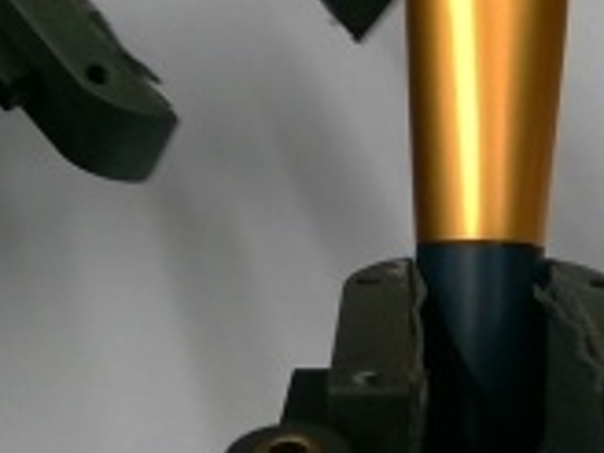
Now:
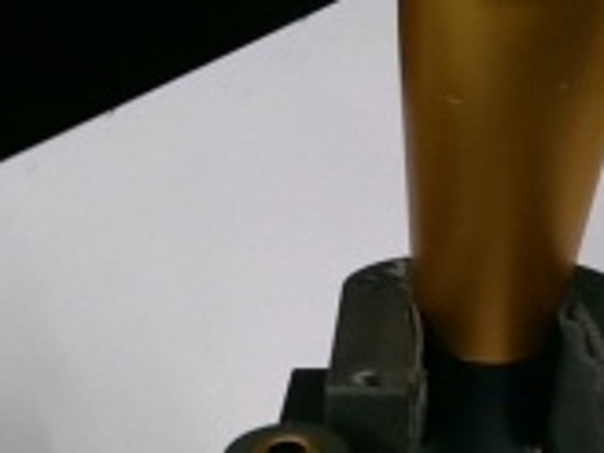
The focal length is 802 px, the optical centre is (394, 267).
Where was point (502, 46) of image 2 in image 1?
moved
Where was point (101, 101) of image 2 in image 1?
out of view
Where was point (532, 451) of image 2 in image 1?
on the gripper
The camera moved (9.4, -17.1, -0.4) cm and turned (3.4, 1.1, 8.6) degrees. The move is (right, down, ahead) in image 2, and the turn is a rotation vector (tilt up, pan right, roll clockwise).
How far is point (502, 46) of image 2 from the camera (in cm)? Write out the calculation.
Match in image 1: it moved, so can't triangulate
Depth ~ 6.4 cm
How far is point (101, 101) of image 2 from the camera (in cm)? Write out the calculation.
Match in image 1: out of view, so can't triangulate
Depth ~ 53.1 cm
